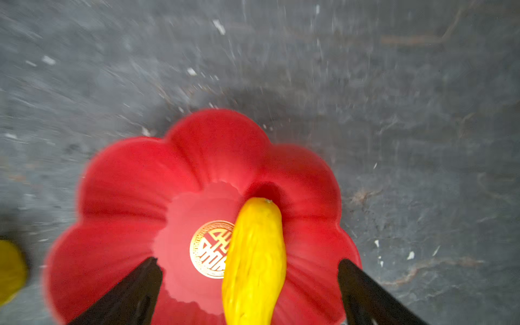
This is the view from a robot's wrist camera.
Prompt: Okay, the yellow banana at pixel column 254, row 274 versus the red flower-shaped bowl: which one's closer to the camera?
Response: yellow banana

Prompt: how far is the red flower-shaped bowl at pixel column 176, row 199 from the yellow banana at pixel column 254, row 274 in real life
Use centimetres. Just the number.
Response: 10.2

